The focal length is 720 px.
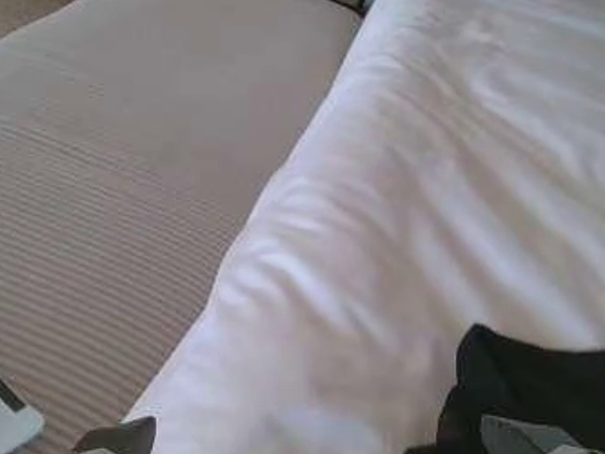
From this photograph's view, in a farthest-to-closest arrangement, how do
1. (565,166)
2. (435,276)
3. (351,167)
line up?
(565,166), (351,167), (435,276)

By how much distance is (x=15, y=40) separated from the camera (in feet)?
3.250

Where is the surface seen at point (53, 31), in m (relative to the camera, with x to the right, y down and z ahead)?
(-0.361, -0.282, 1.040)

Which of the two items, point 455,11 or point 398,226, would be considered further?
point 455,11

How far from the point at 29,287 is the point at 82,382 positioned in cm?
11.5

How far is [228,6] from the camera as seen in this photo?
1.302 meters

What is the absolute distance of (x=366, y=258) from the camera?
0.500 meters

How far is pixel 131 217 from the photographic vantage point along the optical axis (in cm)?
73.6

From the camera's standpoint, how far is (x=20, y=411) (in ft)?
1.648

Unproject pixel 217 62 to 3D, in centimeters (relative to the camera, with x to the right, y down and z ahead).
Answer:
(-13.0, -24.9, 109.8)

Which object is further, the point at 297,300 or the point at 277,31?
the point at 277,31

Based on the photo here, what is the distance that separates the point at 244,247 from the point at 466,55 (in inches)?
19.95

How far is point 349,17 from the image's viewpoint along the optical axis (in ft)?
4.800

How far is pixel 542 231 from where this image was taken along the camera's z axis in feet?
1.939

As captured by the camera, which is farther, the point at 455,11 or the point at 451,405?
the point at 455,11

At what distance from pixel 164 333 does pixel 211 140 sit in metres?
0.354

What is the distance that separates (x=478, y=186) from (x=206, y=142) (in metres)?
0.392

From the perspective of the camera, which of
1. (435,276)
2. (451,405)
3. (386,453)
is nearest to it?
(386,453)

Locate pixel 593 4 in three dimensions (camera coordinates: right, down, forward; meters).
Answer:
(0.491, -0.375, 1.243)

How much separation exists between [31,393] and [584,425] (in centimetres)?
38.4

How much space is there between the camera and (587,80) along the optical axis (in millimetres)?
914

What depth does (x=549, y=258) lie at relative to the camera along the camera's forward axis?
0.559m

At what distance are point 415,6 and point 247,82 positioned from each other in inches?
10.37
